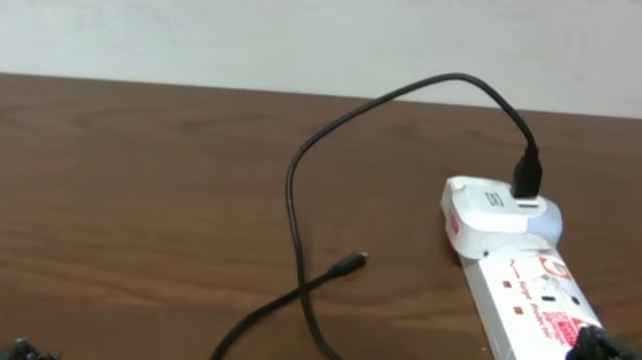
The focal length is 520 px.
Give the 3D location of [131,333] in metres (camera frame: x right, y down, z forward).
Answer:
(-0.114, 0.092, 0.305)

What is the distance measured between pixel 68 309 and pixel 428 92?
46.0cm

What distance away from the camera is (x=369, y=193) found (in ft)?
1.50

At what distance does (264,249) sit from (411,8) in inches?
13.01

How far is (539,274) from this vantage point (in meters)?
0.35

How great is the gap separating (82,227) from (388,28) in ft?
1.24

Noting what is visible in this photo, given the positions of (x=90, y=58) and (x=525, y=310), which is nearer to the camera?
(x=525, y=310)

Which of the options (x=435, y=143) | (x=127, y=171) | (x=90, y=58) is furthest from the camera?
(x=90, y=58)

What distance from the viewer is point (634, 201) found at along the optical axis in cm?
49.0

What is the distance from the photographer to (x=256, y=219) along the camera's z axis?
410mm

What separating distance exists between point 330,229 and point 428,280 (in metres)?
0.09

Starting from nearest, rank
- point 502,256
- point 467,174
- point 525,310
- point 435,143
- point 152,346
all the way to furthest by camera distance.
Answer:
1. point 152,346
2. point 525,310
3. point 502,256
4. point 467,174
5. point 435,143

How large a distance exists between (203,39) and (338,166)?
22.4 centimetres

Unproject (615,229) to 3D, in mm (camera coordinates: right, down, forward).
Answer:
(248, 42, 450)

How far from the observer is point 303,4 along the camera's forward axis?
0.56m

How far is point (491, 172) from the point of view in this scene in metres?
0.50

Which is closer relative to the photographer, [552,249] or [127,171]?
[552,249]

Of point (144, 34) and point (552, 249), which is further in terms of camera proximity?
point (144, 34)

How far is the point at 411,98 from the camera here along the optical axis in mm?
631

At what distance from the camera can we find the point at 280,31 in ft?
1.90

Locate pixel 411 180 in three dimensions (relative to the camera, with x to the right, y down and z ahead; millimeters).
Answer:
(81, 1, 481)

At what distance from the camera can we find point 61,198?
41.2cm

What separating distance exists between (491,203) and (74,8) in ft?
1.57
